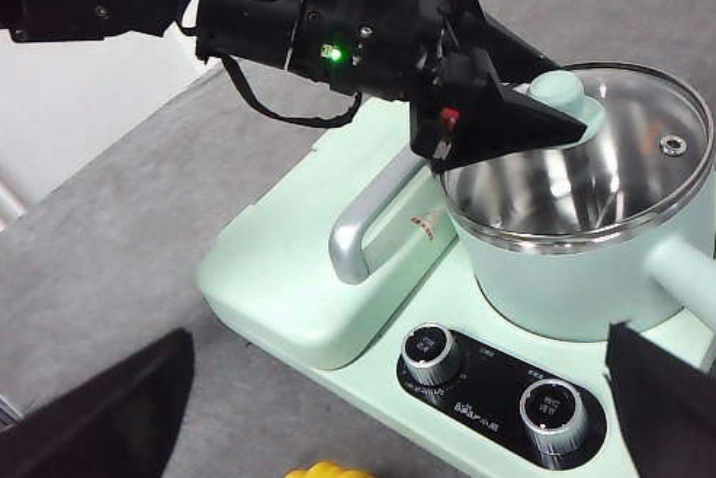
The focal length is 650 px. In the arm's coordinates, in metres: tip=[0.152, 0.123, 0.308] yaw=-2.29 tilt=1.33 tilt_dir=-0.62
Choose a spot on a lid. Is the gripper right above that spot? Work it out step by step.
Lid: at (506, 214)
Spot straight below the gripper: below the picture
Error right in the picture ≈ 0.008 m
Error up in the picture ≈ 0.223 m
Picture right, in the arm's axes = (cos(yaw), sin(yaw)) = (cos(-2.29), sin(-2.29)) = (-0.659, -0.752)
Picture up, in the arm's axes = (-sin(yaw), cos(yaw)) = (0.752, -0.659)
Move = error right × picture right + error up × picture up = 0.008 × (-0.659, -0.752) + 0.223 × (0.752, -0.659) = (0.162, -0.153) m
New position = tip + move = (0.152, 0.123) + (0.162, -0.153) = (0.314, -0.030) m
Length of the move = √(0.162² + (-0.153)²) = 0.223 m
Lined up (within 0.02 m)? 0.223 ≥ 0.02, so no
